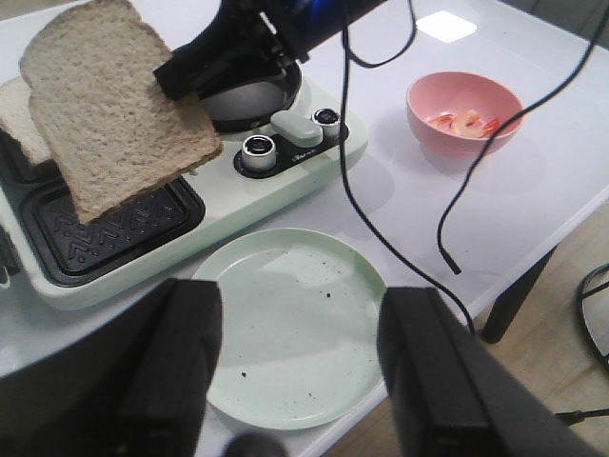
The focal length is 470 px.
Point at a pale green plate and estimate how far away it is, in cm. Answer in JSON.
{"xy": [299, 362], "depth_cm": 38.5}
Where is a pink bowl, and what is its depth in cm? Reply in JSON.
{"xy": [453, 92], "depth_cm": 59.9}
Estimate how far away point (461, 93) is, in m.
0.598
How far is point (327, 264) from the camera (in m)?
0.452
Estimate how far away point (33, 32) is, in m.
0.714
